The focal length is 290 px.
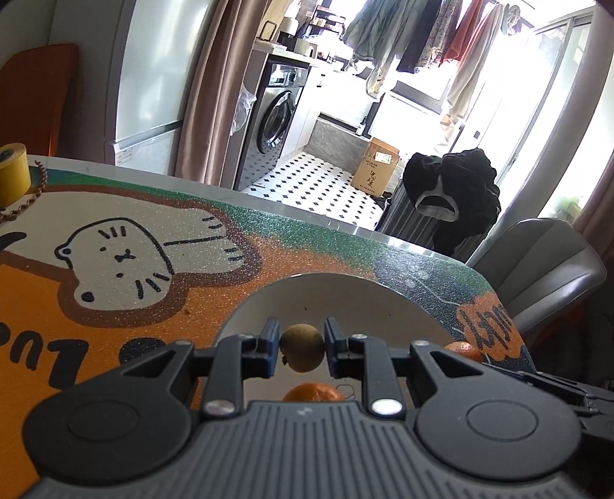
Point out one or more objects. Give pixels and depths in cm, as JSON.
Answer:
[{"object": "small brownish fruit", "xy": [302, 352], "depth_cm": 12.5}, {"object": "white plate", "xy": [345, 296], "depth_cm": 22.7}]

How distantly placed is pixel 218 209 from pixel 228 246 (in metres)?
0.06

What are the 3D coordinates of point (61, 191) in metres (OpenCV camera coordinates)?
(-0.281, -0.075, 0.239)

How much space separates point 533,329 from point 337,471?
2.811ft

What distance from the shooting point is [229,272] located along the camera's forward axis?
24.6 centimetres

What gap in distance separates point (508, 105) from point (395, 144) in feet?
3.87

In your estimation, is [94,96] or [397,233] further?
[397,233]

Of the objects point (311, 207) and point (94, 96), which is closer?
point (94, 96)

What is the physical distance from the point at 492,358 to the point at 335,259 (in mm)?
230

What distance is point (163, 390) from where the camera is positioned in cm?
6.2

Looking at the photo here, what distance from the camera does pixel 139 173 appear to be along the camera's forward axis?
1.025ft

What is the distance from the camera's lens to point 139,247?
0.752ft

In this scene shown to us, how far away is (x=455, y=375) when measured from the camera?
2.94 inches

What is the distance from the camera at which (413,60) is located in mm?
1406

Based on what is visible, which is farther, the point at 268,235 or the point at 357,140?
the point at 357,140

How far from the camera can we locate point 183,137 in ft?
3.02

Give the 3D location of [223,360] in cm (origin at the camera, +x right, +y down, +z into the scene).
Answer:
(-2.4, 3.3, 8.2)

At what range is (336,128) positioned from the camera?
7.910ft
